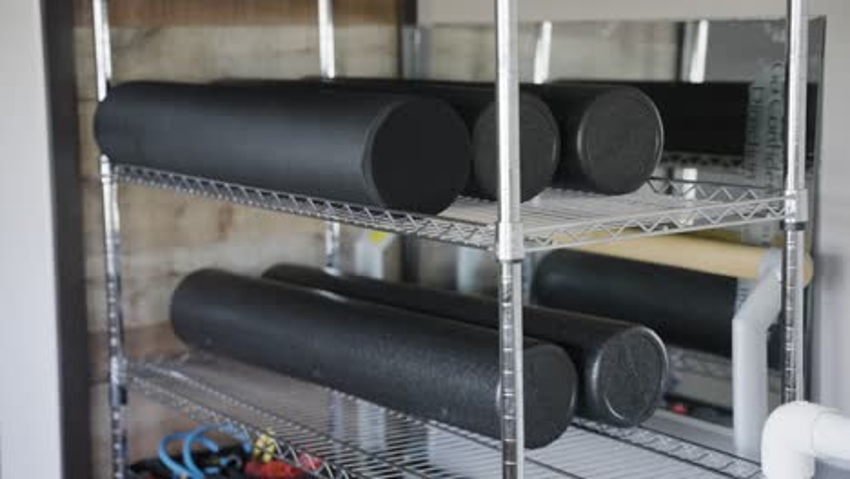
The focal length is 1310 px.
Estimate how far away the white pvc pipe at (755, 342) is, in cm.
213.5
